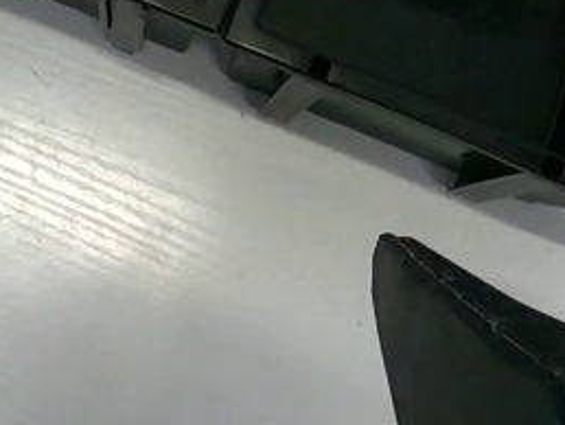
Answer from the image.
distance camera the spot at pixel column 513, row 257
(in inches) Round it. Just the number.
15
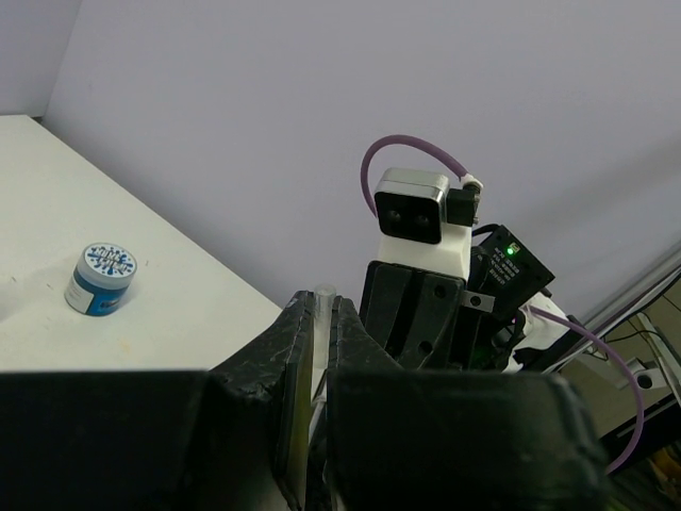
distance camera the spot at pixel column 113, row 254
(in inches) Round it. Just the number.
20
